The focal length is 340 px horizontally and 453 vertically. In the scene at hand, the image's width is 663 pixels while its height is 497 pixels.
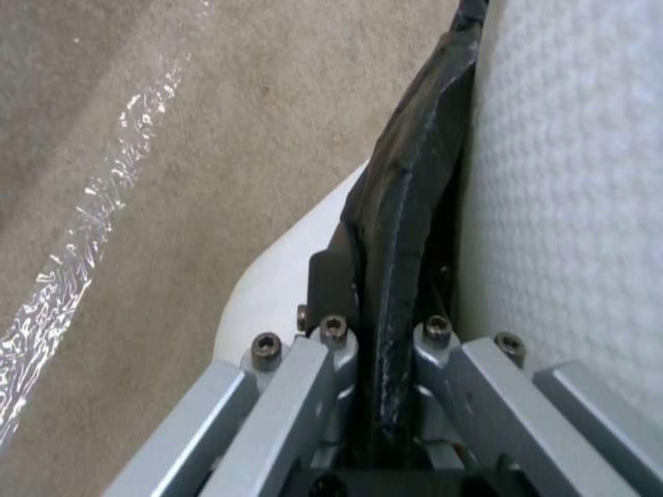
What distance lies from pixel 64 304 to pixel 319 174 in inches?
15.02

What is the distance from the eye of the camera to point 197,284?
1.509 feet

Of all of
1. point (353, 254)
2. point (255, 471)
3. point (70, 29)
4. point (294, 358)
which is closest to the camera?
point (255, 471)

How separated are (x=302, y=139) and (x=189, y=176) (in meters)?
0.20

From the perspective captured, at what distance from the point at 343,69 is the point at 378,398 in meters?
0.66

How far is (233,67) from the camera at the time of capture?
0.57 meters

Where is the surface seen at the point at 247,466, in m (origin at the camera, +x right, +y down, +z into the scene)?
(-0.015, 0.030, 0.062)

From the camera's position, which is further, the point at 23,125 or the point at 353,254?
the point at 23,125

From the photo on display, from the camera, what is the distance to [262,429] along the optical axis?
0.07m

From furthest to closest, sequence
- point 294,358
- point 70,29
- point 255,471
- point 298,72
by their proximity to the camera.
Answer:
1. point 298,72
2. point 70,29
3. point 294,358
4. point 255,471

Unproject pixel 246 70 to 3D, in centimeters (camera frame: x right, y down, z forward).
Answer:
(-14.5, -22.5, 58.0)

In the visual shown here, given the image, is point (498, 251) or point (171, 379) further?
point (171, 379)

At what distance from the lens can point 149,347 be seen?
1.366ft

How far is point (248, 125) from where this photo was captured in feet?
1.82

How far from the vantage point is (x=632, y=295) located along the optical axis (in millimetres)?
87

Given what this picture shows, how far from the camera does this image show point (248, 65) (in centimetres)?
58.5

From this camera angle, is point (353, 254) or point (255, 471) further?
point (353, 254)

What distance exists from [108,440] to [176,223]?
21.1 centimetres

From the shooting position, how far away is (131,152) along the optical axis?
464 mm

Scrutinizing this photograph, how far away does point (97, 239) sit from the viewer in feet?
1.38

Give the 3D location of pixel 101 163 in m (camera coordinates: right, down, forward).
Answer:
(-0.304, -0.082, 0.444)
